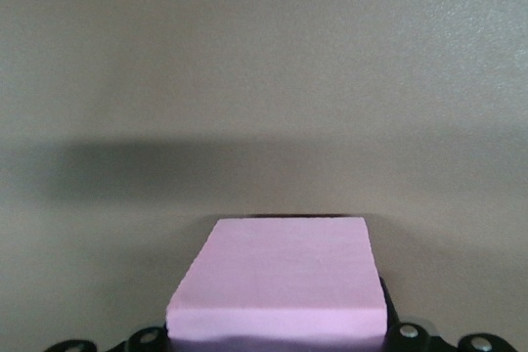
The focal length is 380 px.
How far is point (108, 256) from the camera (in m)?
0.185
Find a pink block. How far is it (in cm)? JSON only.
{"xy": [277, 304], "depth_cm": 10.1}
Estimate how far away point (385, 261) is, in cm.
17.5
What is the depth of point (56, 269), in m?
0.188
